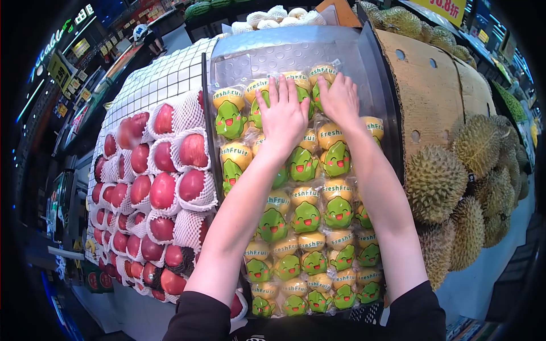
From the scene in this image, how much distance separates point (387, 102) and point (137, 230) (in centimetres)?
72.1

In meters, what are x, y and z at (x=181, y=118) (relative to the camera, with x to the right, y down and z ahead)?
(-0.227, -0.125, 0.337)

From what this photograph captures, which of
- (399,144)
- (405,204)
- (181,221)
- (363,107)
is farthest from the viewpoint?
(363,107)

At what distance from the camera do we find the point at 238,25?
47.5 cm

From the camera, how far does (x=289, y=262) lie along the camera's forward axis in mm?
400

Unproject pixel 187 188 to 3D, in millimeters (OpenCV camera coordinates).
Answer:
(-199, 31, 333)

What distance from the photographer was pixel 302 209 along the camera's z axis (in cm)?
38.8

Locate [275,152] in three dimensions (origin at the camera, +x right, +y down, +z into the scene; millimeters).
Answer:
(-10, -37, 304)

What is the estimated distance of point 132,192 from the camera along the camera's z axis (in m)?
0.338

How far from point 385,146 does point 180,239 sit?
506 mm

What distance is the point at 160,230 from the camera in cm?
34.3

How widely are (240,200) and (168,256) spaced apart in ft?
0.975

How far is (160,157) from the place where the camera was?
1.143 ft

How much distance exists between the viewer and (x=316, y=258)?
1.271 ft

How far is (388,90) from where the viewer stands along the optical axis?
284 millimetres

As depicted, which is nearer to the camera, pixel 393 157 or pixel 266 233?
pixel 393 157

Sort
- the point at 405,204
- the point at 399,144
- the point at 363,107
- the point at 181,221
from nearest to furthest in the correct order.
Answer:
the point at 405,204 < the point at 399,144 < the point at 181,221 < the point at 363,107

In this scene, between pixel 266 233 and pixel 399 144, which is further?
pixel 266 233

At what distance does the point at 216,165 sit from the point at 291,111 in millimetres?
198

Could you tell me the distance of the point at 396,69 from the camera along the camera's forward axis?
0.347 m

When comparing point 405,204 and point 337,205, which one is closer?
point 405,204

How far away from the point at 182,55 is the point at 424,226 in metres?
0.862

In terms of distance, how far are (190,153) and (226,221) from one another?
18.7 centimetres
